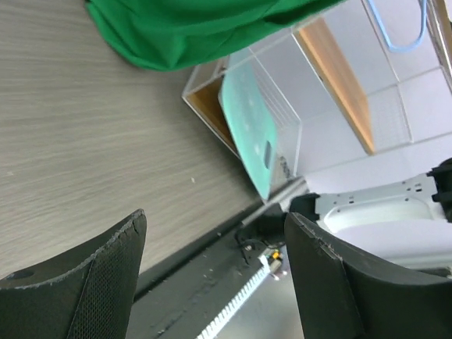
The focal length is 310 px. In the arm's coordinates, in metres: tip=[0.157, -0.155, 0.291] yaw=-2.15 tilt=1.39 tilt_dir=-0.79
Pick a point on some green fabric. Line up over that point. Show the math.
Green fabric: pixel (164, 26)
Where the gripper would land: (19, 263)
Error right in the picture: about 0.074 m
Error up in the picture: about 0.325 m
Picture right, in the arm's axes = (cos(yaw), sin(yaw)) = (cos(-2.15), sin(-2.15)) = (-0.547, -0.837)
Picture up, in the arm's axes = (-sin(yaw), cos(yaw)) = (0.837, -0.547)
Move = error right * picture right + error up * picture up = 0.074 * (-0.547, -0.837) + 0.325 * (0.837, -0.547) = (0.232, -0.240) m
Target = tip + move = (0.157, -0.155) + (0.232, -0.240) = (0.389, -0.395) m
Length of the move = sqrt(0.232^2 + (-0.240)^2) = 0.334 m
Lined up to begin with (within 0.02 m)? 0.334 >= 0.02, so no
